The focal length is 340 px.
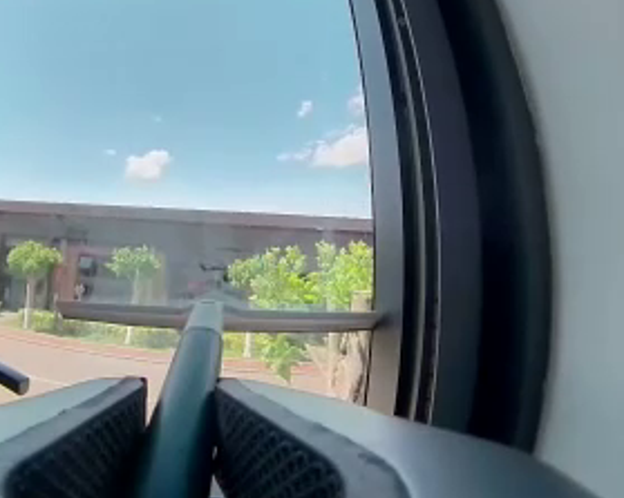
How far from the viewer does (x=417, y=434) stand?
0.08 metres

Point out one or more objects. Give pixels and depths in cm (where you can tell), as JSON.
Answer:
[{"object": "squeegee handle", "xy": [168, 474], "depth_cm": 8.0}, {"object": "thin cross blade", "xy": [231, 313]}]

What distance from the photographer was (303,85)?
34.1 centimetres

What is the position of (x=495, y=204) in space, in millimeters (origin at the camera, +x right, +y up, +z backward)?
(117, 25, -218)

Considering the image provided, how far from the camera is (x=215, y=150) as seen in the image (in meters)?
0.32

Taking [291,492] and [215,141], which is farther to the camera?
[215,141]

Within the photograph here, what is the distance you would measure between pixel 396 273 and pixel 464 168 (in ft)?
0.27

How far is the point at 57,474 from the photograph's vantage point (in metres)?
0.05

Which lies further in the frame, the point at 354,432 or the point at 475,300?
the point at 475,300

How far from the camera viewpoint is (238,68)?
0.33 meters

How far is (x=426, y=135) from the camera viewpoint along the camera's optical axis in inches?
9.08

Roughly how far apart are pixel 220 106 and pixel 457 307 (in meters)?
0.28

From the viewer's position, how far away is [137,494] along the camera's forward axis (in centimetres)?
7.3

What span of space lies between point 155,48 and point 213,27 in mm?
71

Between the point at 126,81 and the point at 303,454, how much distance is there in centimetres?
37.6

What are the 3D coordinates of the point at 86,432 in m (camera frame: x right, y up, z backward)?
(-0.050, -0.046, -0.064)

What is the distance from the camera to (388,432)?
8.2cm
